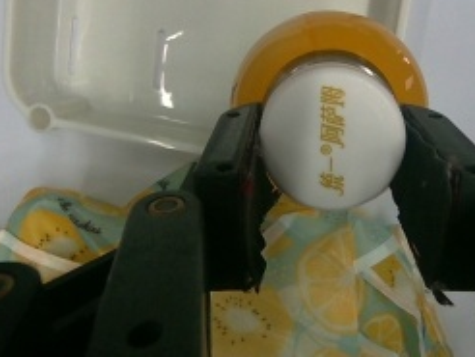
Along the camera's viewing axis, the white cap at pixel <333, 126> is 0.090 metres out.
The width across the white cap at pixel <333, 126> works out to 0.031 metres.
